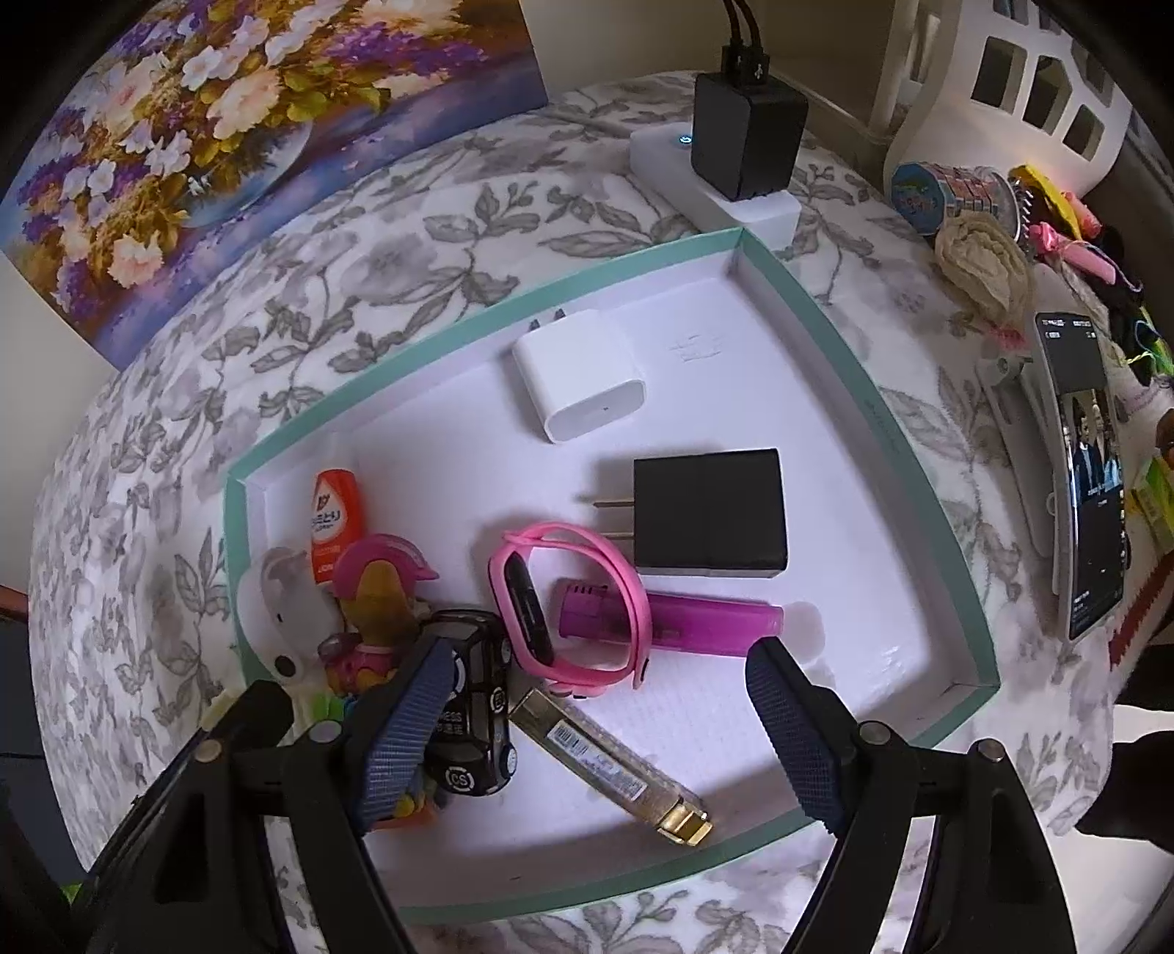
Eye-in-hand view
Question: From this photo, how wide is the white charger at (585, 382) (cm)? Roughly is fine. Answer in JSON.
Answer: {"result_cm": 4}

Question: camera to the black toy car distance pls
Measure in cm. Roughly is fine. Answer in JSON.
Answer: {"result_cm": 14}

